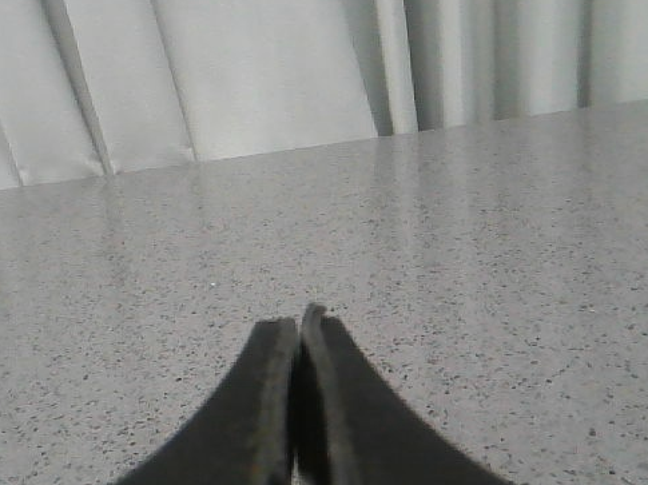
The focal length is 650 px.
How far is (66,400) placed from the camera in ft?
0.985

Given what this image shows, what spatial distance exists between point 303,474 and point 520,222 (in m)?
0.356

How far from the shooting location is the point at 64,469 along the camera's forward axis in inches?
10.06

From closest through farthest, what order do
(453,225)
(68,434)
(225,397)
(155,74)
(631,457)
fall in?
(225,397) → (631,457) → (68,434) → (453,225) → (155,74)

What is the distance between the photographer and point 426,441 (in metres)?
0.079

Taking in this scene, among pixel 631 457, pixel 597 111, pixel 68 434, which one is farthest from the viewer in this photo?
pixel 597 111

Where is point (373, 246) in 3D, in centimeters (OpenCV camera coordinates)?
(3.2, 0.2, 42.3)

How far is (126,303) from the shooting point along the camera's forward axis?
1.265 feet

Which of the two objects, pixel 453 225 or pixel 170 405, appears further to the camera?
pixel 453 225

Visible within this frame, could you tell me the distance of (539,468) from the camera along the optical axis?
23.1 cm

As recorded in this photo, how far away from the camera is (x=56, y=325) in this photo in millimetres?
370

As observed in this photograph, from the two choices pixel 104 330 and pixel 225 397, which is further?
pixel 104 330

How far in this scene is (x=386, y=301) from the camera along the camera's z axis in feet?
1.156

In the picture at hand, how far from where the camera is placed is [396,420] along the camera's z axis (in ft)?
0.275

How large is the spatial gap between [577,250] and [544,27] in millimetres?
364

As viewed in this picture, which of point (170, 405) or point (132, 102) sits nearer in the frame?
point (170, 405)

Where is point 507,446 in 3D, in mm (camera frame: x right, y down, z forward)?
(65, 73, 242)

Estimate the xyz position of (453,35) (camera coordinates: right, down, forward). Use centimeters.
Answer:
(13.1, -21.0, 66.2)

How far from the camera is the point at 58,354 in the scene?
0.339 m

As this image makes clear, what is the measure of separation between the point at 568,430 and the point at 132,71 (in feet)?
1.705

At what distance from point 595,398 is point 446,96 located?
0.481 metres

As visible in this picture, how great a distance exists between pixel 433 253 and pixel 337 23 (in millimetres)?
319

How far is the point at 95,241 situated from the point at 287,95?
25.5 cm
